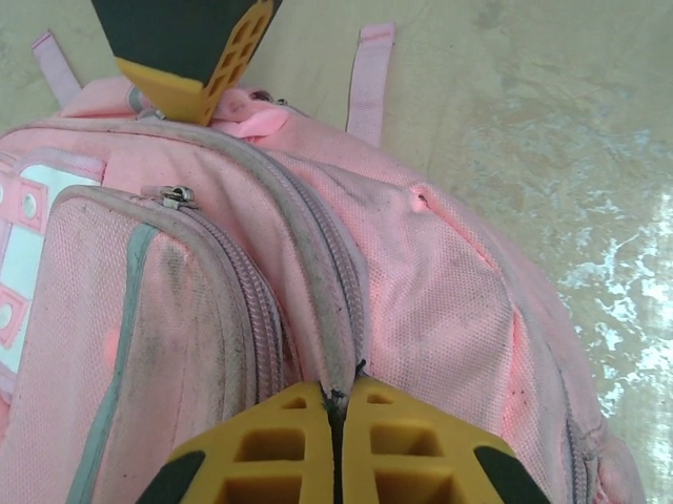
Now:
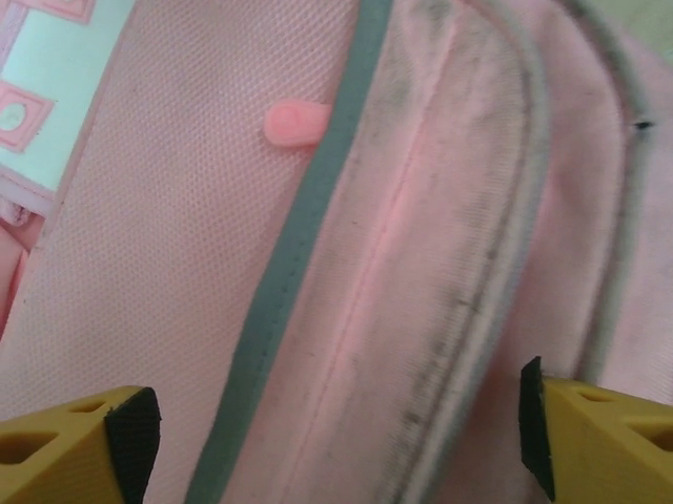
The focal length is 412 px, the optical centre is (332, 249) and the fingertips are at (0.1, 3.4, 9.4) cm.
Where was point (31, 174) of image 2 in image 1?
[13, 367]
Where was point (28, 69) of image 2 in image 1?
[15, 274]
